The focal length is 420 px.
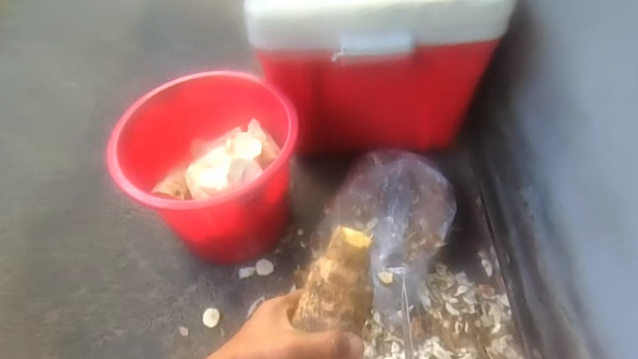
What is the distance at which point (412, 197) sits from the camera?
862mm

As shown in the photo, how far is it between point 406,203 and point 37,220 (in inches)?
31.25

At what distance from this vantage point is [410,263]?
0.75 metres

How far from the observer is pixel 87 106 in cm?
116.3

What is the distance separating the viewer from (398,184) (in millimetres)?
820

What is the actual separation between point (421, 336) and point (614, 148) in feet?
1.36

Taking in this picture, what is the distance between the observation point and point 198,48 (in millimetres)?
1347

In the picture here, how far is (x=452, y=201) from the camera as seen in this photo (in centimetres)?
83.7

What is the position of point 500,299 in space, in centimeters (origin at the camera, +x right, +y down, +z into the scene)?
(33.7, 22.3, 77.2)

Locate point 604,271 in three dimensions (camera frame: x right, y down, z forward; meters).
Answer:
(0.419, 0.135, 0.609)

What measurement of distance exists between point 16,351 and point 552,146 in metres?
1.06

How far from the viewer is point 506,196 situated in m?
0.88

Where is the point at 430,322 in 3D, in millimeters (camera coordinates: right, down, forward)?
(193, 248, 720)

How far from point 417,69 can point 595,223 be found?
1.280 ft

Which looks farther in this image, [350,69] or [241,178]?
[350,69]

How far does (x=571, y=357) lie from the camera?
669mm

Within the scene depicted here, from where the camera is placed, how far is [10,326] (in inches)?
31.78

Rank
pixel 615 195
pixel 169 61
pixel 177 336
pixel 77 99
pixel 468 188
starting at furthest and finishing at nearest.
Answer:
pixel 169 61 → pixel 77 99 → pixel 468 188 → pixel 177 336 → pixel 615 195

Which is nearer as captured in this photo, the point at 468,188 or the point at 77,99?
the point at 468,188

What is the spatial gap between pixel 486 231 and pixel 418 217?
0.548ft

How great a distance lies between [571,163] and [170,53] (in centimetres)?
114.1

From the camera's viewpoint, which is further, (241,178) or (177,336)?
(177,336)

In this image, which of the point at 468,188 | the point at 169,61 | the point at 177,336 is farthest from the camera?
the point at 169,61
